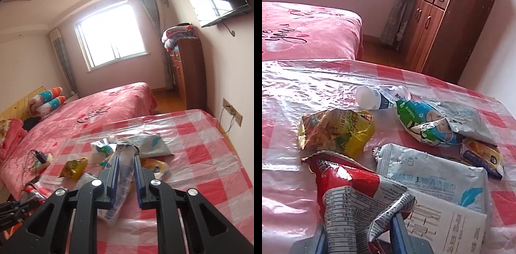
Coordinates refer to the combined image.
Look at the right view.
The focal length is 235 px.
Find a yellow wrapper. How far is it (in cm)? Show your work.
Pixel: (338, 133)
Opposite edges: (298, 128), (371, 137)
Span in the image = sqrt((371 - 298)^2 + (137 - 128)^2) = 74 px
True span ≈ 9.1 cm
Distance = focal length * true span / span in the image = 235 * 9.1 / 74 = 28.9 cm
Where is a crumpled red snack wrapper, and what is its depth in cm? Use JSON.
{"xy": [353, 217], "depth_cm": 10.0}
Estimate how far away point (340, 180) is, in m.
0.108
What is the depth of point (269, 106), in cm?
31.2
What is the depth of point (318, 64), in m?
0.431
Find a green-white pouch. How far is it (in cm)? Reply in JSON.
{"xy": [422, 124], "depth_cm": 31.8}
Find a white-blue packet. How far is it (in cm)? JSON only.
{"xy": [437, 179], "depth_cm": 23.9}
